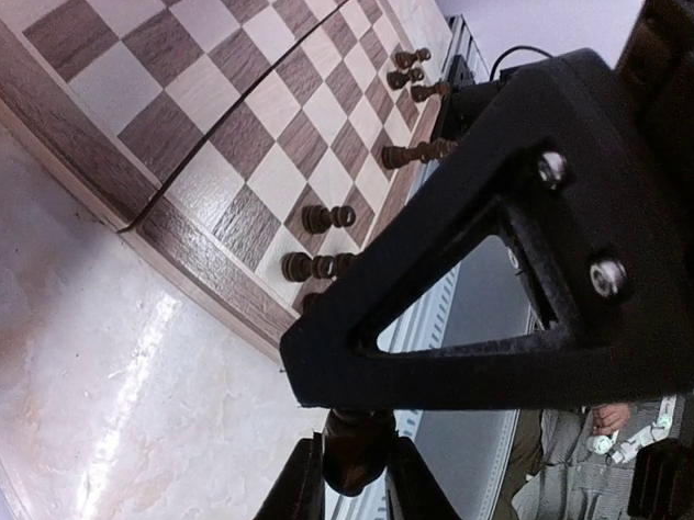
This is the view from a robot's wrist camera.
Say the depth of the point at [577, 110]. around 4.7 cm
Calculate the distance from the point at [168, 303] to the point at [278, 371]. around 8.2 cm
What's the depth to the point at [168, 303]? around 16.9 cm
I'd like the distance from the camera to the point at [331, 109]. around 22.5 cm
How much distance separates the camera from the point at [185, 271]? around 15.1 cm
